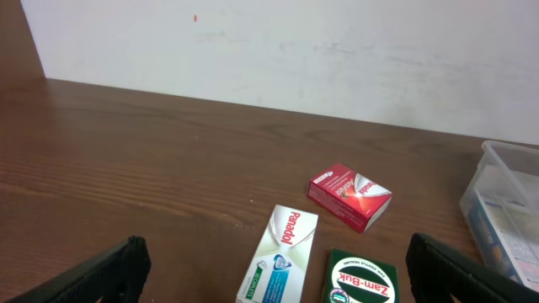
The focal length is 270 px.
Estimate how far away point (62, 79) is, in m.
0.622
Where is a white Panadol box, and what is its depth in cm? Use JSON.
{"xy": [272, 285], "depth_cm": 23.1}
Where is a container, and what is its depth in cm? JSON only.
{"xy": [500, 198], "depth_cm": 30.1}
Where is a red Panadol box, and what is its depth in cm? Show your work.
Position in the image: (349, 194)
Edges: (320, 174), (379, 215)
Apparent span = sqrt((379 - 320)**2 + (215 - 174)**2) = 72 px
True span ~ 8.8 cm
Depth = focal length * true span / apparent span = 270 * 8.8 / 72 = 33.0 cm
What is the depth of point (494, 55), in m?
0.517
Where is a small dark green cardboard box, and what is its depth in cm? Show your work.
Position in the image: (360, 277)
Edges: (326, 275), (396, 275)
Apparent span = 396 - 326 = 70 px
True span ~ 6.7 cm
Depth = focal length * true span / apparent span = 270 * 6.7 / 70 = 25.8 cm
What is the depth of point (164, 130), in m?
0.485
